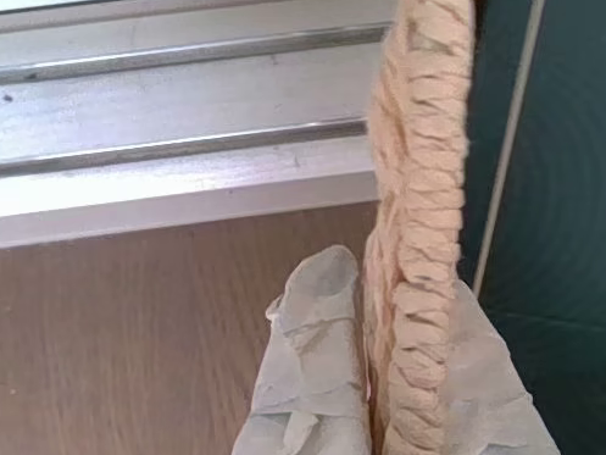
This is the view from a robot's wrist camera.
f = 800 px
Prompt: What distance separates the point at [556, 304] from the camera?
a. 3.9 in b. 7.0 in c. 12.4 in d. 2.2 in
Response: b.

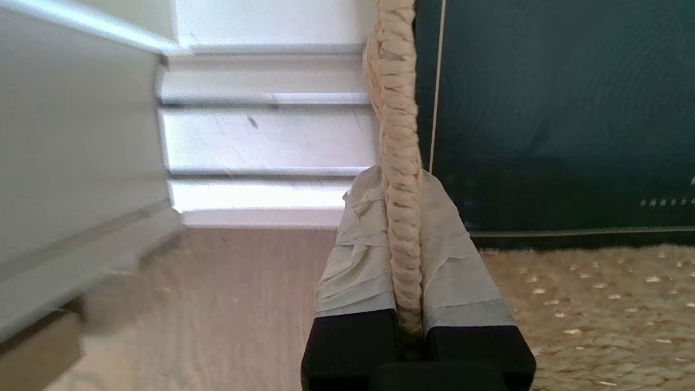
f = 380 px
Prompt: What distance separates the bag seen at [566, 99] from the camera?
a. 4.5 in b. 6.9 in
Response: b.

